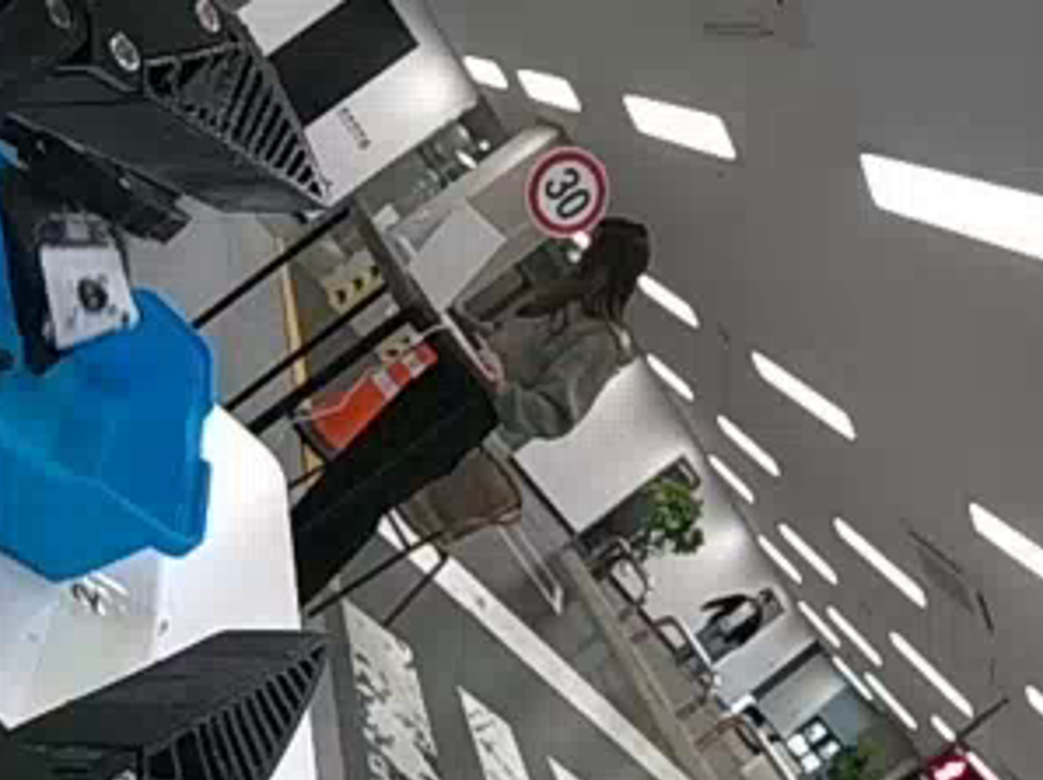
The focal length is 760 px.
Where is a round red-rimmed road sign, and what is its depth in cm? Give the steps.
Location: (568, 187)
Edges: (567, 148), (567, 236)
Size in the image = 236 - 148 = 88 px
Physical size ~ 43.1 cm
Depth = focal length * physical size / size in the image = 760 * 43.1 / 88 = 372.2 cm
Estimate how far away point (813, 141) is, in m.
3.420
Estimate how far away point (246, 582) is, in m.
0.632
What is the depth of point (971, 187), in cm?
264.7
